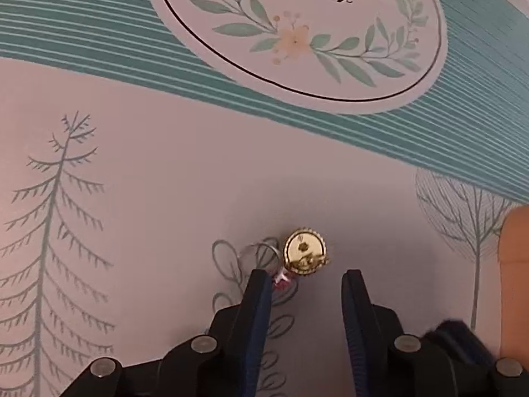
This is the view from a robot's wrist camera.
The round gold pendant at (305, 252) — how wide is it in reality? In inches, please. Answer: 0.7 inches
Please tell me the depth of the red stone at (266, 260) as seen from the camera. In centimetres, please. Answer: 13.3 centimetres
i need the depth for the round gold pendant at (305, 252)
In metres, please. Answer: 0.134 metres
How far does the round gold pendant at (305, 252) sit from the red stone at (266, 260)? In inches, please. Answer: 0.6 inches
